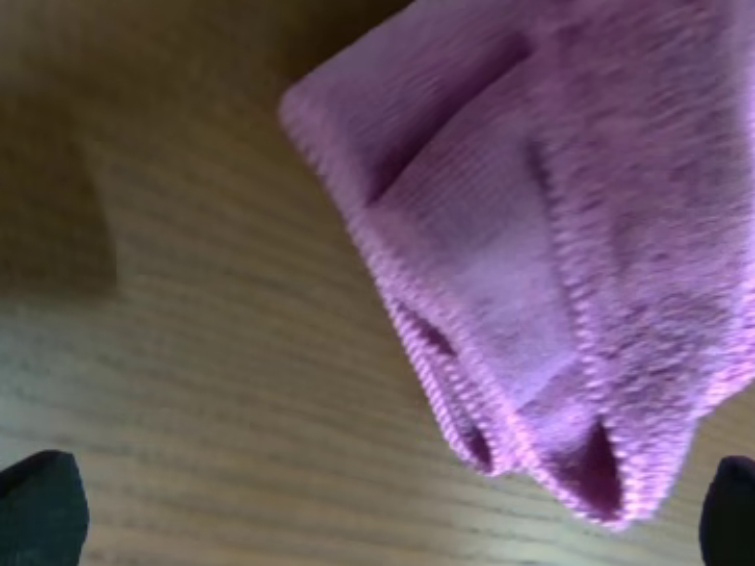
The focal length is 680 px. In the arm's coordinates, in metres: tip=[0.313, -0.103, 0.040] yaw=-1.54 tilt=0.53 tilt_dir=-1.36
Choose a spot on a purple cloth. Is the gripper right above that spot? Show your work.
Purple cloth: pixel (639, 144)
Where the gripper would land: (255, 334)
Error right in the image ≈ 0.056 m
Error up in the image ≈ 0.041 m
Image right, in the arm's axes = (cos(yaw), sin(yaw)) = (cos(-1.54), sin(-1.54)) = (0.031, -1.000)
Image up, in the arm's axes = (-sin(yaw), cos(yaw)) = (1.000, 0.031)
Move = error right · image right + error up · image up = 0.056 · (0.031, -1.000) + 0.041 · (1.000, 0.031) = (0.043, -0.055) m
Target = tip + move = (0.313, -0.103) + (0.043, -0.055) = (0.356, -0.158) m
Length of the move = √(0.043² + (-0.055)²) = 0.070 m
Lined up (within 0.02 m)? 0.070 ≥ 0.02, so no
